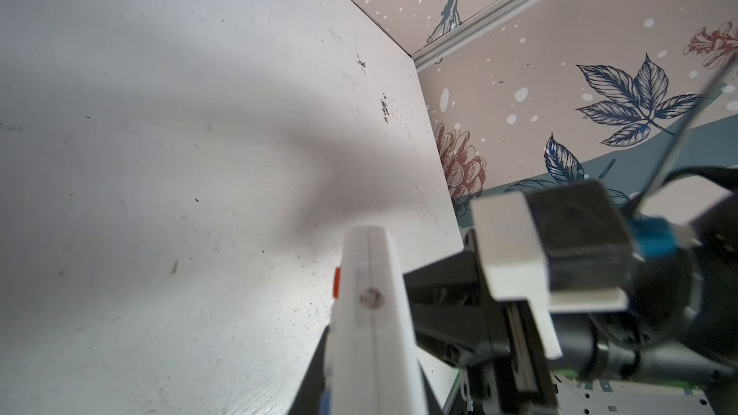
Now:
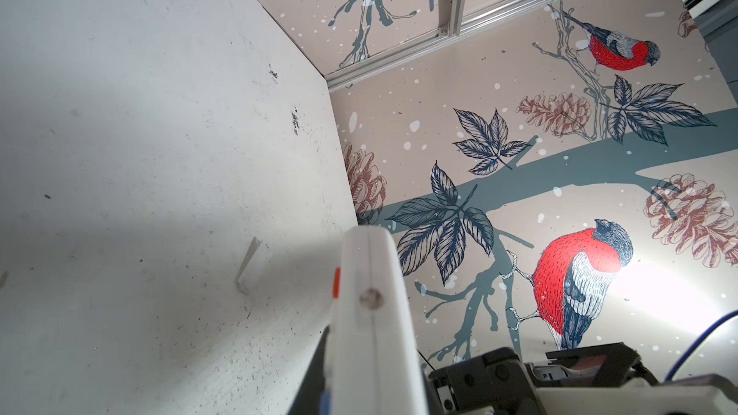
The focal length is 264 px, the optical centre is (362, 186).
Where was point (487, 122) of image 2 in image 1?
[632, 75]
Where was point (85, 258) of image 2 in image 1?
[224, 250]
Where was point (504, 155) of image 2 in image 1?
[660, 116]
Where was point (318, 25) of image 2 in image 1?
[403, 1]
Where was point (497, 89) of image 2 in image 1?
[648, 27]
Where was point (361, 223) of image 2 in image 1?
[457, 209]
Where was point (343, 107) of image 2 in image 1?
[432, 86]
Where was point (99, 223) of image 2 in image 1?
[231, 220]
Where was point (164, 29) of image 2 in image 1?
[267, 41]
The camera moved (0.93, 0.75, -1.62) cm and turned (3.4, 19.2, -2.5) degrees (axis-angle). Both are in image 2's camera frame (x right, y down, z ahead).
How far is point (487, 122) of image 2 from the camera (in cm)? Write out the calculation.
Same point in image 1: (632, 75)
Lens distortion: small
Without the rotation = (632, 75) rotated by (-3.4, -19.2, 2.5) degrees = (493, 122)
Parallax in x = 493 − 487 = 6 px, too small to triangulate
Estimated depth ≈ 75.2 cm
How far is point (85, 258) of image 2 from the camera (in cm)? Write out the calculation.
Same point in image 1: (224, 250)
Lens distortion: small
Without the rotation = (224, 250) rotated by (-3.4, -19.2, 2.5) degrees = (72, 279)
Parallax in y = 279 − 258 = 21 px
Pixels from centre = 279 − 186 = 93 px
Depth = (focal length × move down − pixels from centre × move ahead) / parallax = (264 × 0.75 − 93 × (-1.62)) / 21 = (198 − (-150.66)) / 21 = 348.66 / 21 = 16.6 cm
